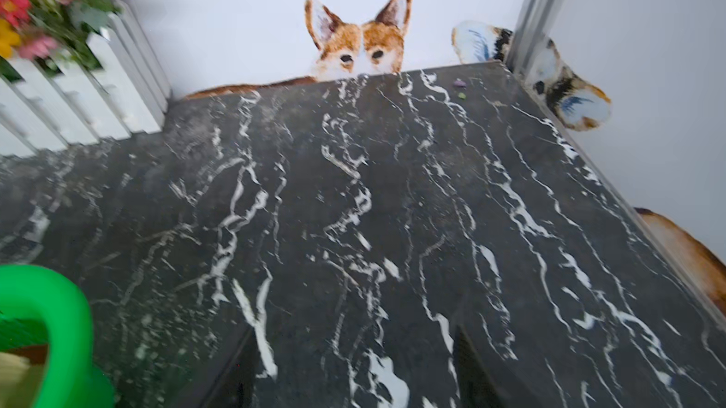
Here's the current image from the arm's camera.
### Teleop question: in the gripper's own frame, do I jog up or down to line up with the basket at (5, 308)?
Move the gripper down.

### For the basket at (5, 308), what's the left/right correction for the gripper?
Roughly 8.1 inches left for the basket.

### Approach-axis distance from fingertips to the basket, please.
Still 2.4 inches.

